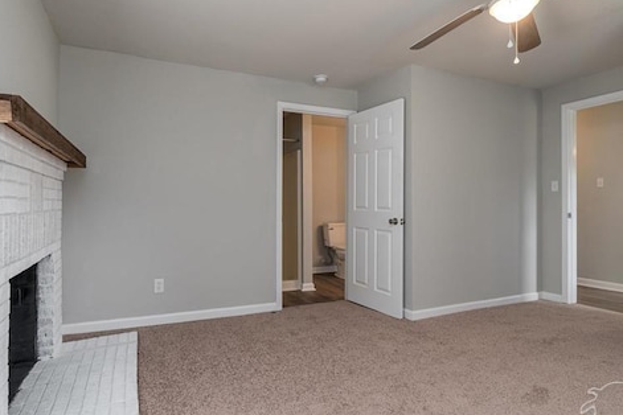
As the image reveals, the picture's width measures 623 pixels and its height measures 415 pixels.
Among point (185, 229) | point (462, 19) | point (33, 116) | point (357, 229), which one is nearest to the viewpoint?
point (33, 116)

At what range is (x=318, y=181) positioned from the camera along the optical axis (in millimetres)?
6311

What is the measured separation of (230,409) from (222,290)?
174 centimetres

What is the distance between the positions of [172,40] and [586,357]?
12.0 ft

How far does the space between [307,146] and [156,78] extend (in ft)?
6.38

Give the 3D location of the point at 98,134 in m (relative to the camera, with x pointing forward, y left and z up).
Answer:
(3.26, 1.73, 0.60)

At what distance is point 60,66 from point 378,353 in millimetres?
3220

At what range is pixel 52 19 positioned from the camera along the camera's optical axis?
267cm

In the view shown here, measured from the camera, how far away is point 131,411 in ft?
6.33

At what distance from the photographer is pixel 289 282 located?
16.6 ft

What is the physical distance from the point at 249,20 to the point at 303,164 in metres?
2.30

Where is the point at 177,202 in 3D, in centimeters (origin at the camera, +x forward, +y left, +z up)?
(354, 117, 4)

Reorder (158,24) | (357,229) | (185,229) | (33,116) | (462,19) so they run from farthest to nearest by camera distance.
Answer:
(357,229)
(185,229)
(158,24)
(462,19)
(33,116)

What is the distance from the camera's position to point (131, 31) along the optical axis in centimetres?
286

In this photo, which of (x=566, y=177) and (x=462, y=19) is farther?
(x=566, y=177)

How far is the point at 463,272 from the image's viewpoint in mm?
3943

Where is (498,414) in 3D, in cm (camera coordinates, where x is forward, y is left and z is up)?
(202, -90, -99)

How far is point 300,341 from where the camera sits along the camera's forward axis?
3063 mm

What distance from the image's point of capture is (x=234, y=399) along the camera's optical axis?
7.06 feet

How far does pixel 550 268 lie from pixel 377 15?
3383mm

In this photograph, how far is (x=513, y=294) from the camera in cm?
431

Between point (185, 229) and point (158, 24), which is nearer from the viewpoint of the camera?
point (158, 24)

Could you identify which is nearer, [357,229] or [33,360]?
[33,360]
